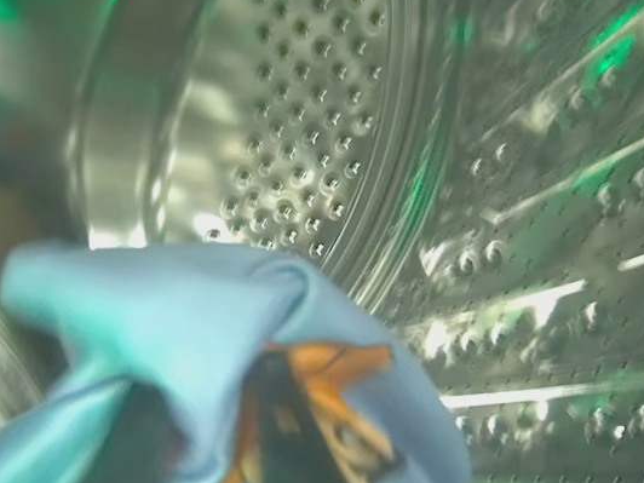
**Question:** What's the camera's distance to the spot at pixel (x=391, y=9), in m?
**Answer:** Around 0.338 meters.

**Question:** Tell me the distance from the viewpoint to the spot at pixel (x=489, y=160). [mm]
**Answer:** Maybe 327 millimeters.

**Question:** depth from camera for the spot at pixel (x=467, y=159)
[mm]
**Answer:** That's 341 millimeters.

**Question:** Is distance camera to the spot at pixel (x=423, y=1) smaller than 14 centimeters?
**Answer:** no

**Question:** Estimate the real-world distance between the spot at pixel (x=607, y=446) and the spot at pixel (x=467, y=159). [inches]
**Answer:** It's about 6.2 inches.

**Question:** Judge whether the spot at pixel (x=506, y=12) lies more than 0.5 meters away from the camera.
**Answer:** no

